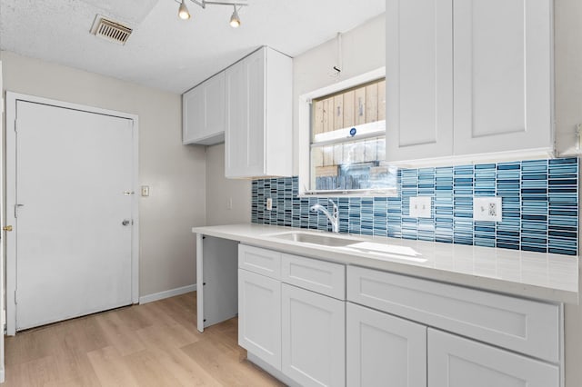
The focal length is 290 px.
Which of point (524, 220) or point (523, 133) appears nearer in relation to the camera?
point (523, 133)

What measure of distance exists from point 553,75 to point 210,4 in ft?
6.00

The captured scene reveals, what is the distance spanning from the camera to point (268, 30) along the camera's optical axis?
2.18 metres

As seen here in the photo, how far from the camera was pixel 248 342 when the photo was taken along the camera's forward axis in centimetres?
203

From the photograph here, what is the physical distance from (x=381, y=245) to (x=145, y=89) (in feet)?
10.1

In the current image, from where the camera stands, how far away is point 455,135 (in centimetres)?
135

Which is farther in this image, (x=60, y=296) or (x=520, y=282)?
(x=60, y=296)

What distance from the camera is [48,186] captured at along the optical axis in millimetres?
2670

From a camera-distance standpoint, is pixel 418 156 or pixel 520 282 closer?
pixel 520 282

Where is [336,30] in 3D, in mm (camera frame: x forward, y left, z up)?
(2162, -338, 1202)

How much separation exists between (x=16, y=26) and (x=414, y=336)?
3.23 meters

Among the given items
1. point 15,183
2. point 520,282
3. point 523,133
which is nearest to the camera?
point 520,282

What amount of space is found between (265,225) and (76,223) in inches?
71.6

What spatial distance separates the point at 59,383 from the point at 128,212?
1662 mm

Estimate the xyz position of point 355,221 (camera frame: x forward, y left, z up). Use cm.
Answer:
(214, -47, -20)

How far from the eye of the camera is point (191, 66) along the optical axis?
2.80 metres

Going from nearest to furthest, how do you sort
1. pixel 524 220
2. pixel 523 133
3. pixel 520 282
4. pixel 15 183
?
pixel 520 282, pixel 523 133, pixel 524 220, pixel 15 183

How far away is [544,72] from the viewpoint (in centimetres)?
112

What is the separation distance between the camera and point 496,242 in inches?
58.9

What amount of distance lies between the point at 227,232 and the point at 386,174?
1259 millimetres

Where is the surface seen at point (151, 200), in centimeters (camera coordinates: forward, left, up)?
(334, 159, -8)

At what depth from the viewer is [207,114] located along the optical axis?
3.12m

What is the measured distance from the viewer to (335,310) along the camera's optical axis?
1.48 meters
